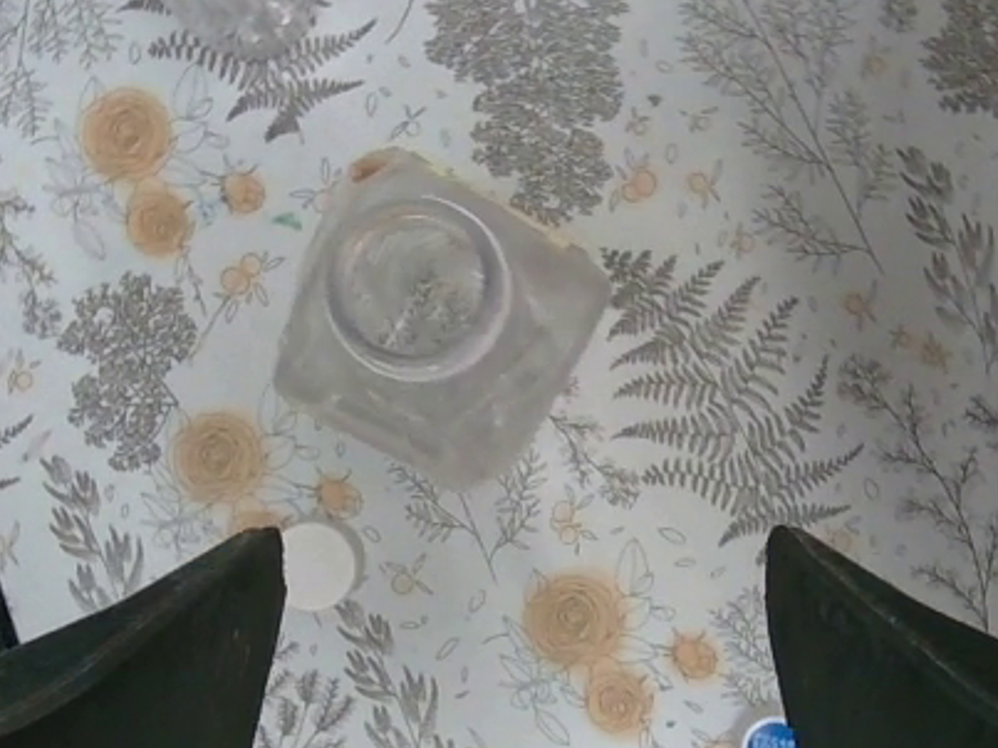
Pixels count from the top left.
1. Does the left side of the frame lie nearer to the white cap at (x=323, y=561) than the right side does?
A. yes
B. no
A. yes
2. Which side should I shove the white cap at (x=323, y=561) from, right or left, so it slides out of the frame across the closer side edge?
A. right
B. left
A. right
